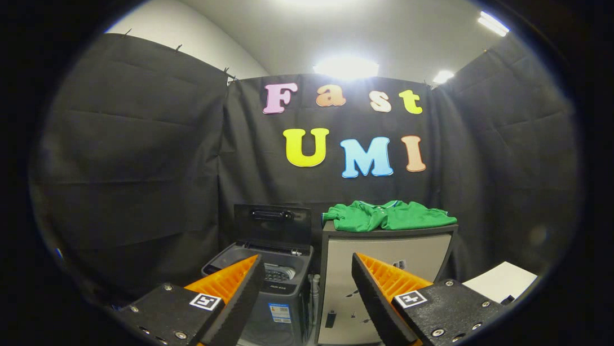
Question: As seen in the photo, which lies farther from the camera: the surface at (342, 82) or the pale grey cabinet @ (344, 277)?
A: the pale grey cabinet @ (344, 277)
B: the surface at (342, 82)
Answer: B

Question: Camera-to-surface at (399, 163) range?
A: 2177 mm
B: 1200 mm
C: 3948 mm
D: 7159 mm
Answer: B

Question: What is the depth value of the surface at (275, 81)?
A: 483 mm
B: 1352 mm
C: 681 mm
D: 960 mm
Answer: B

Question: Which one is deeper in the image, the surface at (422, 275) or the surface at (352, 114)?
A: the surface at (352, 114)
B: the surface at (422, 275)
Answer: A

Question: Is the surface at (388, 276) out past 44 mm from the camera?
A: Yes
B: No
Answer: A

